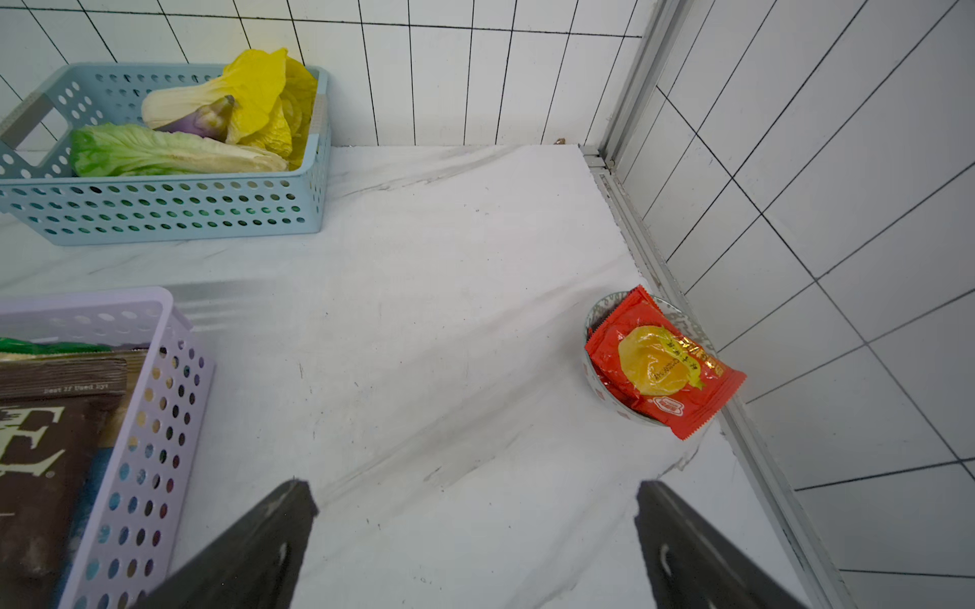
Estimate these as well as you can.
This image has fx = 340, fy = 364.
The bowl at (608, 394) closer than 40 cm to the fingertips? (Y/N)
Answer:
Y
Compute the distance between the fingertips and the small red packet at (658, 364). Give it in centimeters. No need to be exact.
Answer:
25
